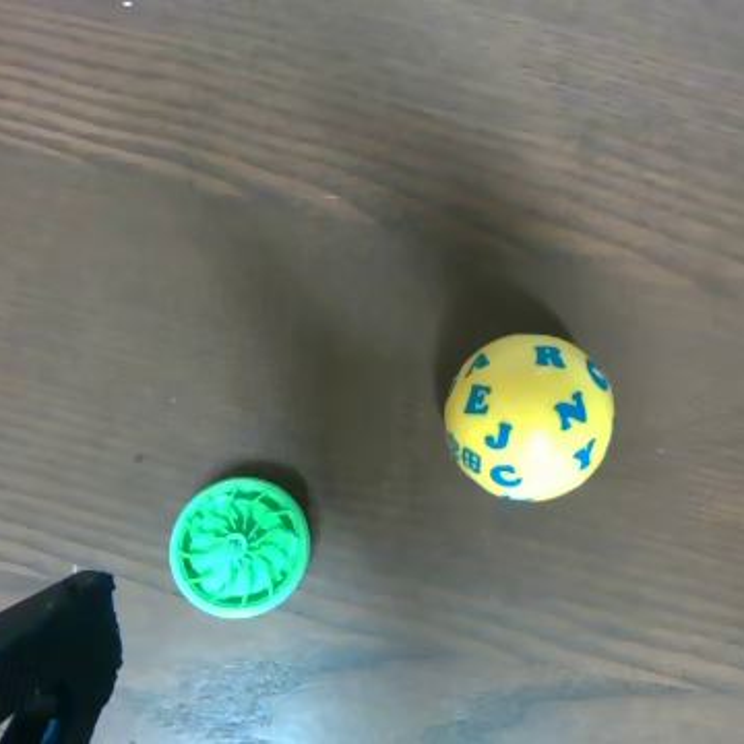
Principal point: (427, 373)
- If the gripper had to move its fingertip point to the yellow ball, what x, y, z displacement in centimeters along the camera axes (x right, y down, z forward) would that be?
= (3.6, -1.9, 14.2)
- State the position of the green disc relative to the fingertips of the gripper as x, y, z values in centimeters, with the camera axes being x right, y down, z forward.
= (-6.9, 2.5, 15.9)
